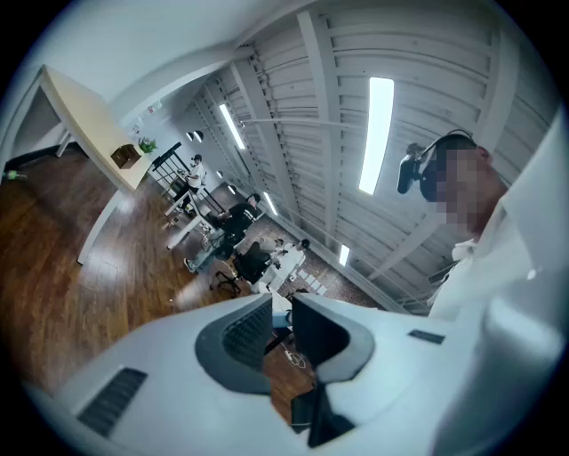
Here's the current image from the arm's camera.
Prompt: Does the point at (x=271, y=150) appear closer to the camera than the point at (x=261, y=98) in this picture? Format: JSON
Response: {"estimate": false}

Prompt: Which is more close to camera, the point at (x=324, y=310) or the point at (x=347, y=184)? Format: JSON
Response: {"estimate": "point at (x=324, y=310)"}

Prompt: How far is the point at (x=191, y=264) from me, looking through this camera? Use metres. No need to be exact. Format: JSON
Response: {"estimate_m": 1.9}

